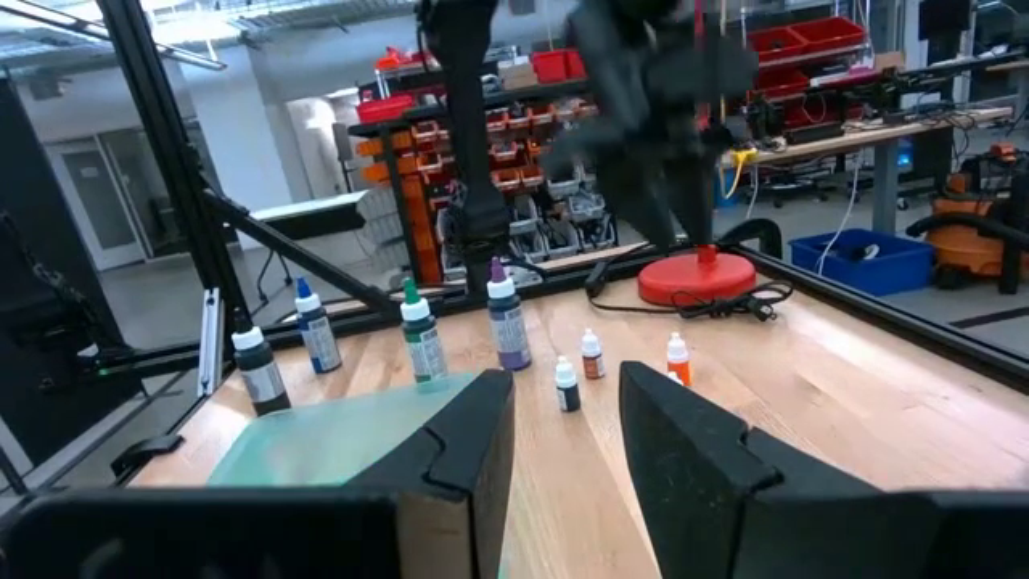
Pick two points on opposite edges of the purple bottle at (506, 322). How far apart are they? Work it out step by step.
Real span ≈ 11.8 cm
Opposite edges: (494, 258), (516, 368)
Apparent span = √((516 - 494)² + (368 - 258)²) = 112 px
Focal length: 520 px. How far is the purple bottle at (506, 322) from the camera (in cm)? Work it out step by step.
Depth = focal length × real span / apparent span = 520 × 11.8 / 112 = 54.8 cm
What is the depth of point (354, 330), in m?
0.755
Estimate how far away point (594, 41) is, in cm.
38.0
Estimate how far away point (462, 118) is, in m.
0.658
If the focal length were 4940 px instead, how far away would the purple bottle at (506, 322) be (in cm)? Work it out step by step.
Depth = focal length × real span / apparent span = 4940 × 11.8 / 112 = 520.5 cm
